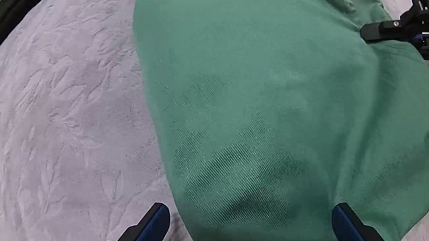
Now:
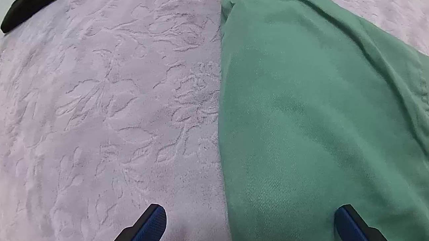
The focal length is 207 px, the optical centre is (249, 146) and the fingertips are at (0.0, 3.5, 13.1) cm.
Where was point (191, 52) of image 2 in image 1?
[110, 17]
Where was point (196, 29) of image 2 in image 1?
[114, 2]
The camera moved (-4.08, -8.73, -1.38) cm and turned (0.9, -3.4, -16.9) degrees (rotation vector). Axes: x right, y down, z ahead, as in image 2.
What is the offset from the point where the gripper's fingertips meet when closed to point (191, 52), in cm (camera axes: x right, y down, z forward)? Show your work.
Match in image 1: (110, 17)
Lens distortion: too large to triangulate
Estimated depth ≈ 18.2 cm
Right of the camera ≈ -5.7 cm
Down from the camera ≈ -9.3 cm
From the fingertips = (right, down, depth) − fingertips = (-5.7, -9.3, 18.2) − (0.0, 3.5, 13.1) = (-5.7, -12.8, 5.1) cm
If I closed now, would that point be between the fingertips? no
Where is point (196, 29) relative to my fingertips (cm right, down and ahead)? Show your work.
Match in image 1: (114, 2)
Lens distortion: too large to triangulate
Estimated depth ≈ 18.6 cm
Right of the camera ≈ -5.6 cm
Down from the camera ≈ -12.3 cm
From the fingertips = (right, down, depth) − fingertips = (-5.6, -12.3, 18.6) − (0.0, 3.5, 13.1) = (-5.6, -15.8, 5.5) cm
If I closed now, would that point be between the fingertips? no
